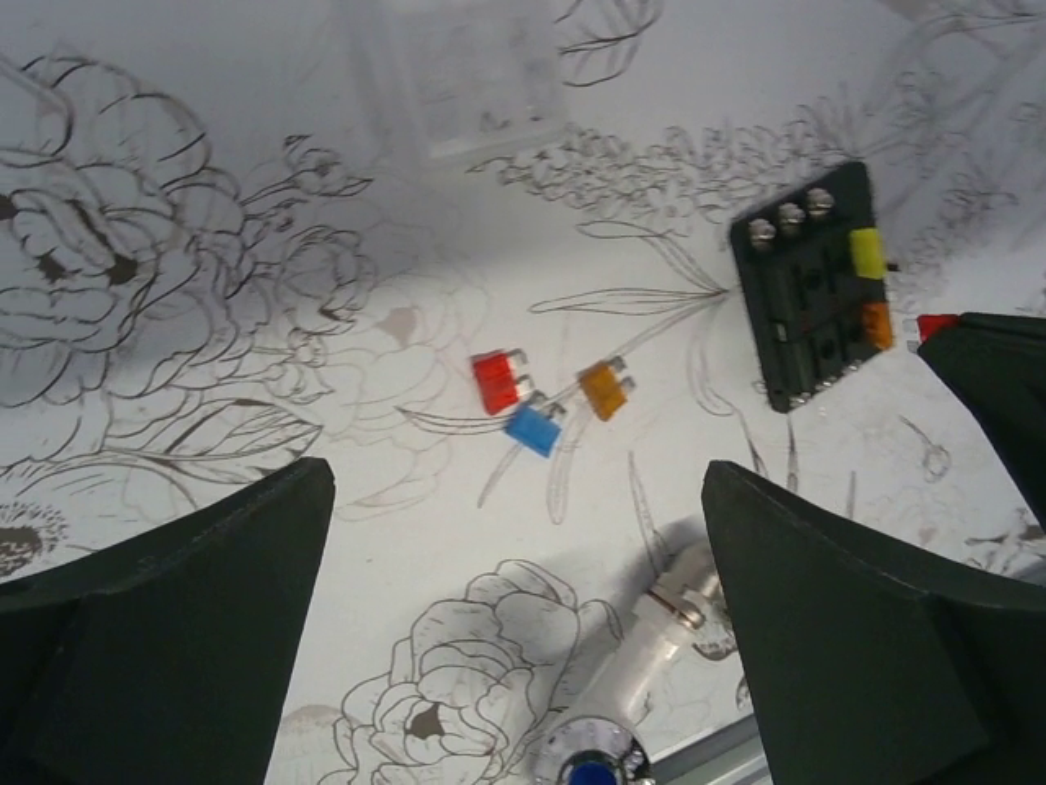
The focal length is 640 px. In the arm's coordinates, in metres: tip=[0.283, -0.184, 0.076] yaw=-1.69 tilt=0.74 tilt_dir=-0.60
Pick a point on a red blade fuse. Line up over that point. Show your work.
Red blade fuse: pixel (496, 368)
Going straight down, the gripper lands at: (421, 402)
Gap right in the picture ≈ 0.025 m
Gap up in the picture ≈ 0.009 m
Picture right, in the arm's axes = (cos(yaw), sin(yaw)) = (cos(-1.69), sin(-1.69)) = (-0.119, -0.993)
Picture up, in the arm's axes = (-sin(yaw), cos(yaw)) = (0.993, -0.119)
Move = gap right * picture right + gap up * picture up = 0.025 * (-0.119, -0.993) + 0.009 * (0.993, -0.119) = (0.006, -0.026) m
Goal = tip + move = (0.283, -0.184) + (0.006, -0.026) = (0.289, -0.210) m
Length of the move = sqrt(0.006^2 + (-0.026)^2) = 0.027 m
Lined up before the move (within 0.02 m)? 0.027 >= 0.02, so no
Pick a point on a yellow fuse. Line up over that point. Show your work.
Yellow fuse: pixel (867, 244)
Going straight down, the gripper lands at: (421, 402)
Gap right in the picture ≈ 0.164 m
Gap up in the picture ≈ 0.051 m
Picture right, in the arm's axes = (cos(yaw), sin(yaw)) = (cos(-1.69), sin(-1.69)) = (-0.119, -0.993)
Picture up, in the arm's axes = (-sin(yaw), cos(yaw)) = (0.993, -0.119)
Move = gap right * picture right + gap up * picture up = 0.164 * (-0.119, -0.993) + 0.051 * (0.993, -0.119) = (0.031, -0.169) m
Goal = tip + move = (0.283, -0.184) + (0.031, -0.169) = (0.314, -0.353) m
Length of the move = sqrt(0.031^2 + (-0.169)^2) = 0.172 m
Lined up before the move (within 0.02 m)? 0.172 >= 0.02, so no
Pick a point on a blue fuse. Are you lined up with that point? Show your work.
Blue fuse: pixel (531, 426)
Going straight down, the gripper lands at: (421, 402)
Gap right in the picture ≈ 0.039 m
Gap up in the picture ≈ -0.012 m
Picture right, in the arm's axes = (cos(yaw), sin(yaw)) = (cos(-1.69), sin(-1.69)) = (-0.119, -0.993)
Picture up, in the arm's axes = (-sin(yaw), cos(yaw)) = (0.993, -0.119)
Move = gap right * picture right + gap up * picture up = 0.039 * (-0.119, -0.993) + (-0.012) * (0.993, -0.119) = (-0.017, -0.037) m
Goal = tip + move = (0.283, -0.184) + (-0.017, -0.037) = (0.266, -0.221) m
Length of the move = sqrt((-0.017)^2 + (-0.037)^2) = 0.041 m
Lined up (within 0.02 m)? 0.041 >= 0.02, so no
